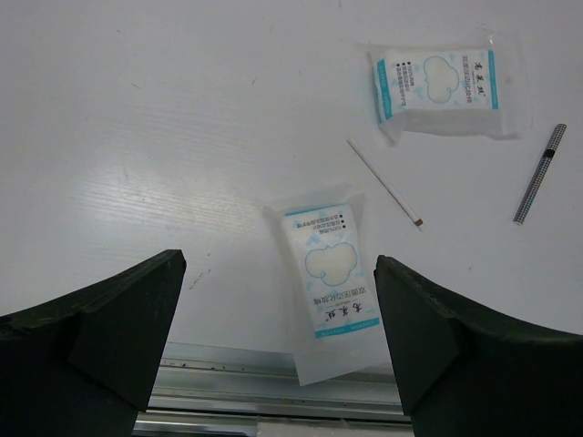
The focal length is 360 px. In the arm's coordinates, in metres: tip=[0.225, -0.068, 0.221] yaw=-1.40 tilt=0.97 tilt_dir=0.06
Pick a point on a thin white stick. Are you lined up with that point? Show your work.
Thin white stick: at (357, 147)
Spot straight below the gripper: (252, 254)
Error right in the image ≈ 0.108 m
Error up in the image ≈ 0.112 m
Image right, in the arm's axes = (cos(yaw), sin(yaw)) = (cos(-1.40), sin(-1.40)) = (0.170, -0.985)
Image up, in the arm's axes = (-sin(yaw), cos(yaw)) = (0.985, 0.170)
Move = error right × image right + error up × image up = 0.108 × (0.170, -0.985) + 0.112 × (0.985, 0.170) = (0.129, -0.087) m
Target = tip + move = (0.225, -0.068) + (0.129, -0.087) = (0.354, -0.155) m
Length of the move = √(0.129² + (-0.087)²) = 0.156 m
Lined up (within 0.02 m)? 0.156 ≥ 0.02, so no
